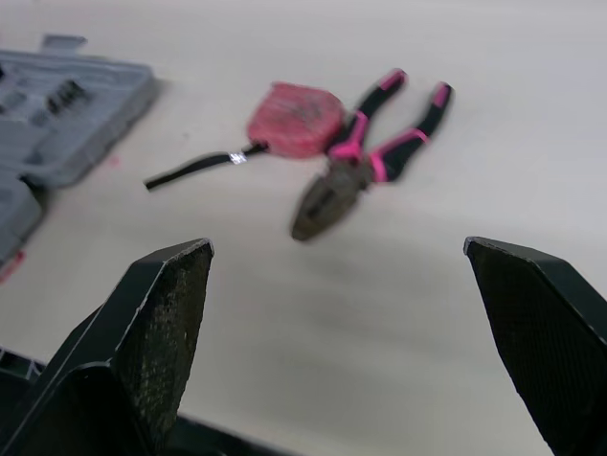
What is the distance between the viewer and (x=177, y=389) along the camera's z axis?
74 mm

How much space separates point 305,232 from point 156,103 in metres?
0.175

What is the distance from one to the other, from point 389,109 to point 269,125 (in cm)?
8.4

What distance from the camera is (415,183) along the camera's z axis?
21.1 cm

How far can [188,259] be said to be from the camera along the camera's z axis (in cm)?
8.3

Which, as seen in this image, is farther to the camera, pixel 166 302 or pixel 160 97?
pixel 160 97

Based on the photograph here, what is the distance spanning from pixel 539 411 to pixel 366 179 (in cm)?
15.7

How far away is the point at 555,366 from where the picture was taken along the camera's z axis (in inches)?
2.61

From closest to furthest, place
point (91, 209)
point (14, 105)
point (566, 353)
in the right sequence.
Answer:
point (566, 353), point (91, 209), point (14, 105)

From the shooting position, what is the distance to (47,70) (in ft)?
1.016

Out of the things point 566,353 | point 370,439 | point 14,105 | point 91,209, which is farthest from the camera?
point 14,105

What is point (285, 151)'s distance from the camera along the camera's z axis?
0.236m

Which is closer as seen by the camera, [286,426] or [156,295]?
[156,295]

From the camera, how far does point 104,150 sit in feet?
0.820

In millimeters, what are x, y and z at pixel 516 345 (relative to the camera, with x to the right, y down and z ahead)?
(45, 25, 78)

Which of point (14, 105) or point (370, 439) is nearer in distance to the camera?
point (370, 439)

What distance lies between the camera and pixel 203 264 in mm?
94

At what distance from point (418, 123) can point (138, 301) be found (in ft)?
0.704

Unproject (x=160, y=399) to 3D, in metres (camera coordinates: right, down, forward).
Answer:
(-0.026, 0.031, 0.066)

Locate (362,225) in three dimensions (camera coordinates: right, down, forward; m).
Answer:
(0.030, -0.001, 0.197)

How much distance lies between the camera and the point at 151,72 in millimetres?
285

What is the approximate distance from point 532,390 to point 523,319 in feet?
0.045

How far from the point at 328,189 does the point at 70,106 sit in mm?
216
